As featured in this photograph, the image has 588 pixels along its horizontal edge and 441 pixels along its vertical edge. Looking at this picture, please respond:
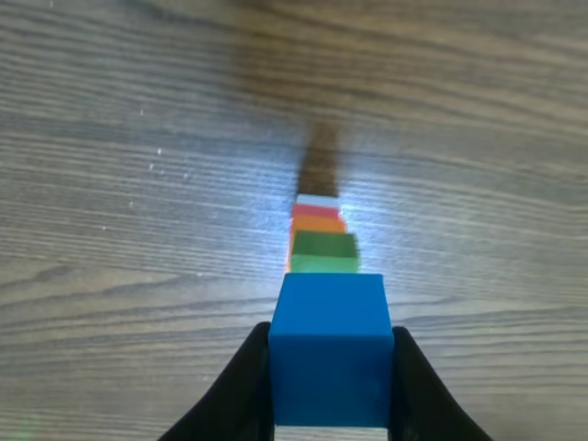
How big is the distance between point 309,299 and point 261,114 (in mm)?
161

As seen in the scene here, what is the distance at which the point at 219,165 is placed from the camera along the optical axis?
241 mm

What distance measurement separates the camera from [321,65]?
0.724 ft

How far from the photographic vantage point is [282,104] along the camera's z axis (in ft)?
0.75

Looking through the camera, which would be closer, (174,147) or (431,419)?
(431,419)

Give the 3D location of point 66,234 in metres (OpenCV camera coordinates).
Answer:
(-0.139, 0.009, 0.260)

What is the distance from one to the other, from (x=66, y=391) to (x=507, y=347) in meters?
0.32

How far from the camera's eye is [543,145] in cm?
22.6

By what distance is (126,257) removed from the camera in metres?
0.26

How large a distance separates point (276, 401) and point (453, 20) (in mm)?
212

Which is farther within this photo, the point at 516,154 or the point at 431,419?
the point at 516,154

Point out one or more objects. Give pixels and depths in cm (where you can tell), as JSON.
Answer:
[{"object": "green cube", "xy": [324, 250]}, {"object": "blue cube", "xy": [332, 343], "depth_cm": 8.0}, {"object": "orange cube", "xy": [317, 226]}]

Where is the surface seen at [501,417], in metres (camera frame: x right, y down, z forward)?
(0.159, 0.151, 0.290)

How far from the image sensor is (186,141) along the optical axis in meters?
0.24

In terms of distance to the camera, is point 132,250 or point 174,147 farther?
point 132,250

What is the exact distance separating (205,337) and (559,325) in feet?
0.81

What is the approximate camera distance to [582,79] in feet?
0.70

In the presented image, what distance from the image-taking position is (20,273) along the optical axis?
10.65 inches
